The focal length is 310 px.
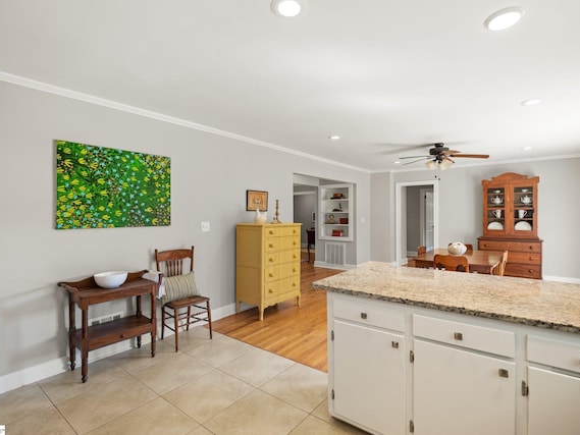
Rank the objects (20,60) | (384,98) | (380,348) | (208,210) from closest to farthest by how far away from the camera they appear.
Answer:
(380,348), (20,60), (384,98), (208,210)

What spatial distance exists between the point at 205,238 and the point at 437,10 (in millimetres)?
3111

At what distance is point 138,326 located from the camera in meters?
2.75

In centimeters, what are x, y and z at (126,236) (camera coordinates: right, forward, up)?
(-158, 306, -19)

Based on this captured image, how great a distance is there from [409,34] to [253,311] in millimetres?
3561

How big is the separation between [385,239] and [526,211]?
279 centimetres

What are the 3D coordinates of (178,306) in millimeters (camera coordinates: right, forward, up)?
(-1087, 3071, -872)

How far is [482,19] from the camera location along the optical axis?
1617 millimetres

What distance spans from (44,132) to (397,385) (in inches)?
125

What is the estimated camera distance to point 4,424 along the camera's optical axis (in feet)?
6.62

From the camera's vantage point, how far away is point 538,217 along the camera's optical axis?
221 inches

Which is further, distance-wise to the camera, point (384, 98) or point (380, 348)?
point (384, 98)

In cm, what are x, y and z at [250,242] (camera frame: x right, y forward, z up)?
(-49, 387, -32)

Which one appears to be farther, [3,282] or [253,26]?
[3,282]

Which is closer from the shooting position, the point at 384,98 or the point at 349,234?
the point at 384,98

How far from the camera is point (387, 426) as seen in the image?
167cm

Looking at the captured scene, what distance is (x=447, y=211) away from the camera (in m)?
6.58

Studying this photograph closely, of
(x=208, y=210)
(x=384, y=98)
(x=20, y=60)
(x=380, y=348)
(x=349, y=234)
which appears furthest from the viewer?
(x=349, y=234)

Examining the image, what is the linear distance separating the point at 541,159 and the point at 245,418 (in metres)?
6.60

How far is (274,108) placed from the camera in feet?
9.96

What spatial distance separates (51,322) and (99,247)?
0.69 meters

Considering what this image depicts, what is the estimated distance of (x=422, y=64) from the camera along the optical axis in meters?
2.13

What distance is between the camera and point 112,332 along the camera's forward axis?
2.62m
